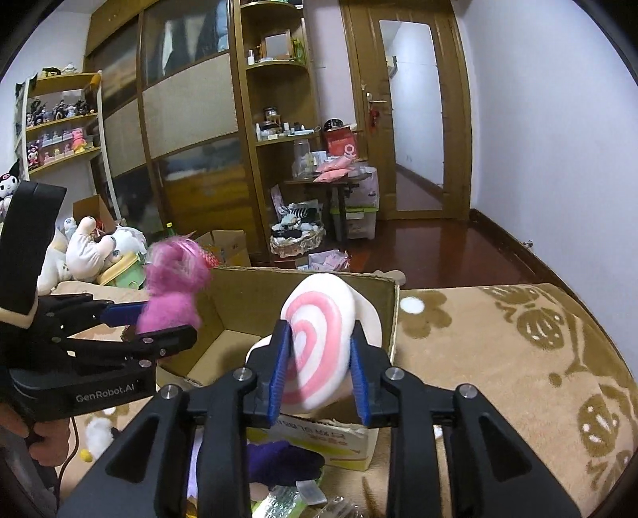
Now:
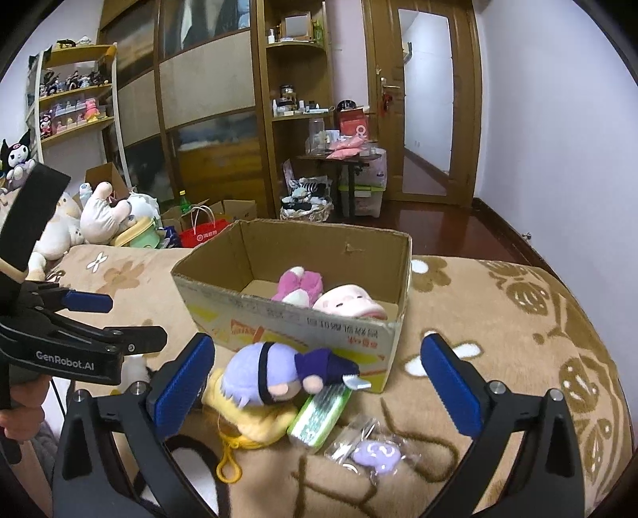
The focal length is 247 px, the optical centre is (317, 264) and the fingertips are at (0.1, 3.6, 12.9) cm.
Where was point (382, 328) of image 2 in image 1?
[350, 433]
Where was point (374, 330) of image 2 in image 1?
[339, 434]
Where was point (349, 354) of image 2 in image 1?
[314, 446]
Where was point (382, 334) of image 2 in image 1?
[350, 437]
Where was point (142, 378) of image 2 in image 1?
[104, 444]
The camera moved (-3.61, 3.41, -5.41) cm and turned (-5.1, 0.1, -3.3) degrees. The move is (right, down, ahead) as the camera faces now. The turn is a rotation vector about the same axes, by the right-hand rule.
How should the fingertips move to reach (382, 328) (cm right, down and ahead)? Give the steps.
Same point in image 1: (350, 433)
Lens distortion: too large to triangulate
Depth ≈ 17.0 cm
Right of the camera ≈ 4.7 cm
Down from the camera ≈ 4.7 cm
From the fingertips = (right, down, depth) − fingertips = (4.7, 4.7, 17.0) − (0.1, 3.6, 12.9) = (4.6, 1.1, 4.1) cm
Between the fingers? no
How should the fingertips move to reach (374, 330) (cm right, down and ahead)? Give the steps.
Same point in image 1: (339, 434)
Lens distortion: too large to triangulate
Depth ≈ 17.4 cm
Right of the camera ≈ 4.2 cm
Down from the camera ≈ 4.9 cm
From the fingertips = (right, down, depth) − fingertips = (4.2, 4.9, 17.4) − (0.1, 3.6, 12.9) = (4.1, 1.3, 4.5) cm
Between the fingers? no
